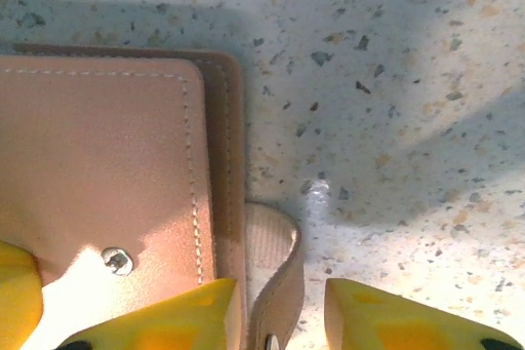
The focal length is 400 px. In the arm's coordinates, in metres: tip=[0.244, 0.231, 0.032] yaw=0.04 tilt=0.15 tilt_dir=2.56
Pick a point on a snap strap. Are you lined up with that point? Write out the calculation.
Snap strap: at (277, 255)
Going straight down, the gripper lands at: (286, 272)
Offset right in the picture ~ -0.004 m
Offset up in the picture ~ -0.001 m
Picture right, in the arm's axes = (cos(yaw), sin(yaw)) = (cos(0.04), sin(0.04)) = (0.999, 0.040)
Picture up, in the arm's axes = (-sin(yaw), cos(yaw)) = (-0.040, 0.999)
Move = offset right * picture right + offset up * picture up = -0.004 * (0.999, 0.040) + (-0.001) * (-0.040, 0.999) = (-0.004, -0.001) m
Goal = tip + move = (0.244, 0.231) + (-0.004, -0.001) = (0.240, 0.230) m
Length of the move = sqrt((-0.004)**2 + (-0.001)**2) = 0.004 m
Lined up (within 0.02 m)? 0.004 < 0.02, so yes
